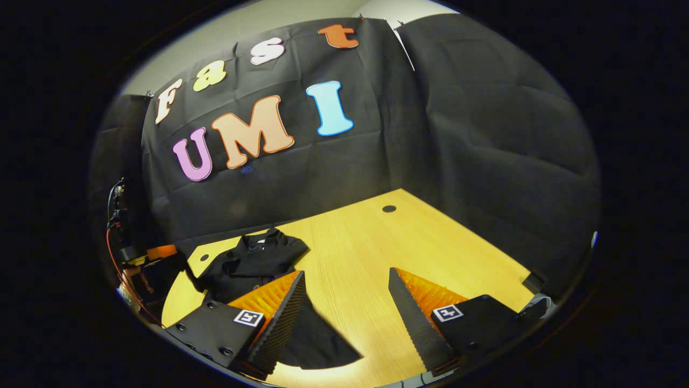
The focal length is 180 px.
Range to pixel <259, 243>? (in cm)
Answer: 61.9 centimetres
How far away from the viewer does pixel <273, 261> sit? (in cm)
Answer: 45.5 centimetres
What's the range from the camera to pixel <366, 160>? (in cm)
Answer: 77.4 centimetres
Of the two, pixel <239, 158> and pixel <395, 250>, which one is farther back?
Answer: pixel <239, 158>
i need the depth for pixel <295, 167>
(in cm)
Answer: 76.3 centimetres
